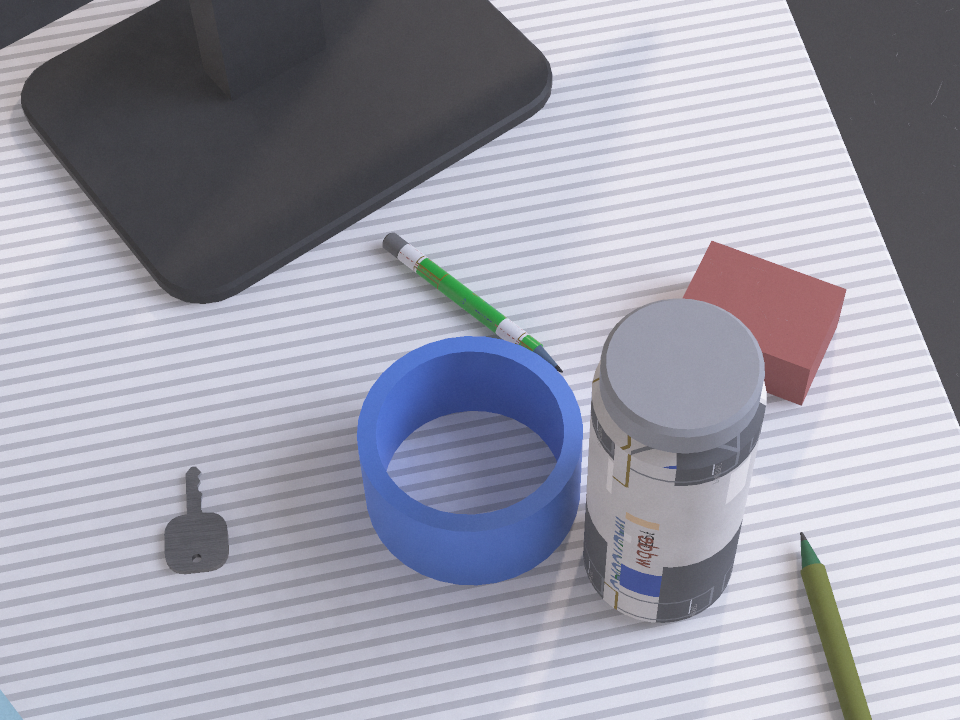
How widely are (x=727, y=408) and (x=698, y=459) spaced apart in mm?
22

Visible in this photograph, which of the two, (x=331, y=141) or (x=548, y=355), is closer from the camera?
(x=548, y=355)

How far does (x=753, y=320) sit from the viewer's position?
0.807 m

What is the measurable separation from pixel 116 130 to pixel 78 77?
40 millimetres

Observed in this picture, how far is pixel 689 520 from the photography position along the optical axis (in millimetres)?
684

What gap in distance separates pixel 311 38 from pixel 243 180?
8.3cm

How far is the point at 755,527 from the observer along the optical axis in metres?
0.787

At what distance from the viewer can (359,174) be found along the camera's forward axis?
0.879 meters

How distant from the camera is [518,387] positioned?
2.602 ft

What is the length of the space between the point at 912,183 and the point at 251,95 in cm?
108.9

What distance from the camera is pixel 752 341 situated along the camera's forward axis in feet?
2.150

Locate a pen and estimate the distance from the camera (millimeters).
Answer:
(463,296), 843 millimeters

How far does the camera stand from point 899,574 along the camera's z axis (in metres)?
0.774

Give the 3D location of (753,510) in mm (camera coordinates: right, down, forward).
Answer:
(115, 63, 791)

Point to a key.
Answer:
[196, 534]

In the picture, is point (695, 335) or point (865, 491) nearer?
point (695, 335)

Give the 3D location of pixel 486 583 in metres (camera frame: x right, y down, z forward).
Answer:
(0.003, 0.092, 0.775)

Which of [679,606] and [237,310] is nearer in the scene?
[679,606]

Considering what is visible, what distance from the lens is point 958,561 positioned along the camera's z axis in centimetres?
77.7
